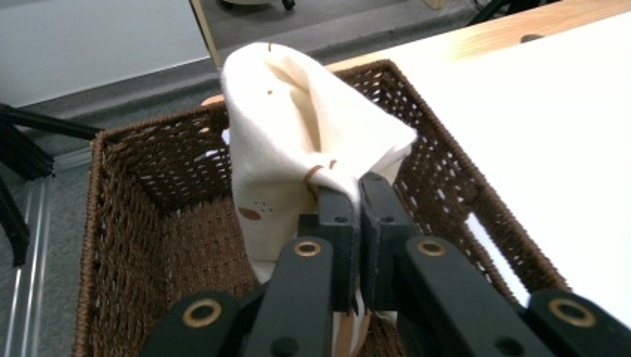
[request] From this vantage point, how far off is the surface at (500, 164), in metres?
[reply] Roughly 0.370 m.
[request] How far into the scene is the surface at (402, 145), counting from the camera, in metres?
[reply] Roughly 0.118 m.
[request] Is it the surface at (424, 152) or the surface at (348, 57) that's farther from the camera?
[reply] The surface at (348, 57).
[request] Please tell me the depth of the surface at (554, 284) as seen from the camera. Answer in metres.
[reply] Roughly 0.182 m.
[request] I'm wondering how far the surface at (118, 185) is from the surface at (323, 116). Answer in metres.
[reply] Roughly 0.216 m.
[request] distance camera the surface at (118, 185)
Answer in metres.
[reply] Roughly 0.258 m.
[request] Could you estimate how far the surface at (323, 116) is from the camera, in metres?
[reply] Roughly 0.116 m.
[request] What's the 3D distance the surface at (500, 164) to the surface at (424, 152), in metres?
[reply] Roughly 0.149 m.
